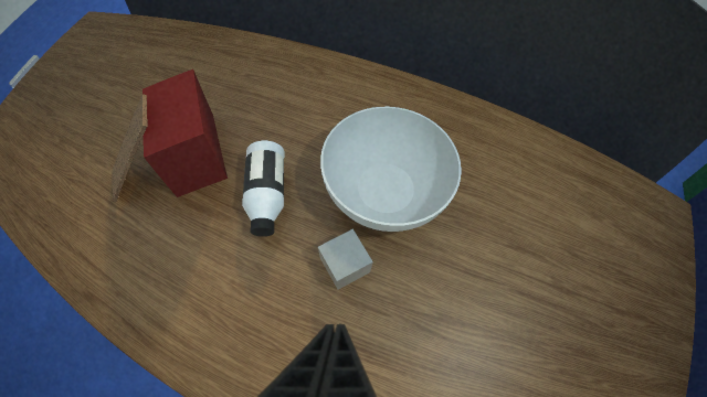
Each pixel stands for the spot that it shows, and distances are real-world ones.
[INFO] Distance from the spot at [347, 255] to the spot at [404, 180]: 0.153 m
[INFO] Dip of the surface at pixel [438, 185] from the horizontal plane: 49 degrees
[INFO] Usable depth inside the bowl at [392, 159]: 0.070 m
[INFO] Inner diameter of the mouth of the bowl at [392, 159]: 0.168 m
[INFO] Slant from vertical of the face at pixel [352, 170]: 54 degrees
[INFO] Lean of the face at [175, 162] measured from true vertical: 0 degrees
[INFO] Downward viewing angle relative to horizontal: 63 degrees
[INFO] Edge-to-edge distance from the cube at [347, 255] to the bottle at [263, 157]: 0.062 m
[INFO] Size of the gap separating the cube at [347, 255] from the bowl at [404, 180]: 0.009 m
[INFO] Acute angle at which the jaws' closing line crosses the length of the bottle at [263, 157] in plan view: 86 degrees
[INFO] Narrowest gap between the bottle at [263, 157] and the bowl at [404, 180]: 0.057 m
